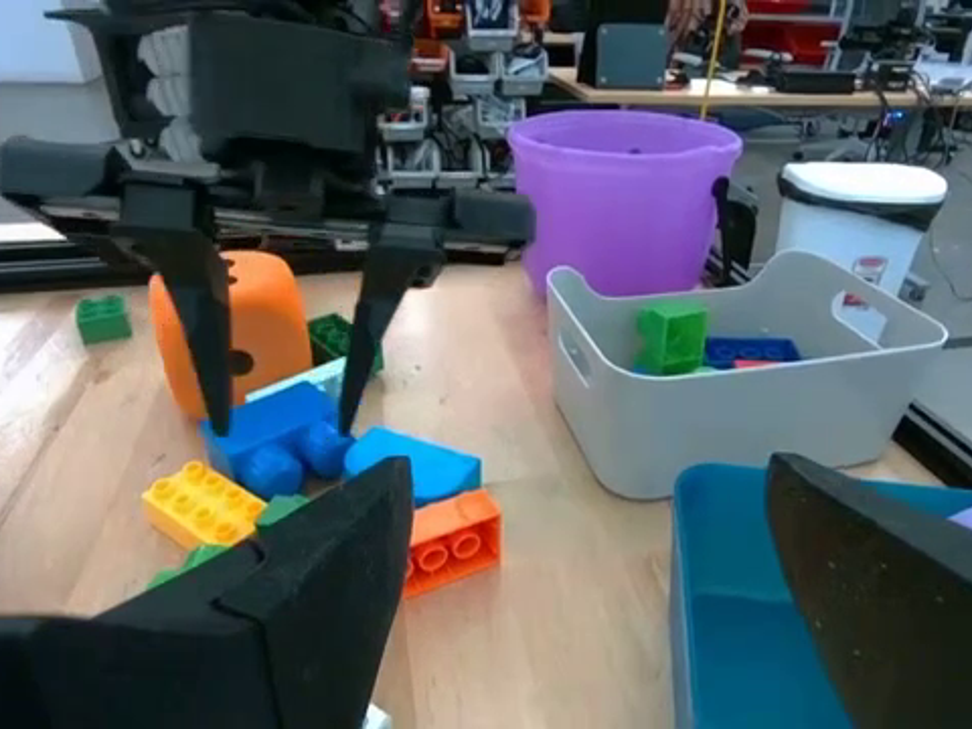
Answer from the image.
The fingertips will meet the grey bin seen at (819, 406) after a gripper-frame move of 13.6 cm right, 7.6 cm down and 20.1 cm forward.
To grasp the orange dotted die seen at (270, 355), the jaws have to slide left.
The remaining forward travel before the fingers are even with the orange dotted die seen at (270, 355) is 26.6 cm.
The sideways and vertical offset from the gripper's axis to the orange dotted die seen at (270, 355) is 16.0 cm left and 7.3 cm down.
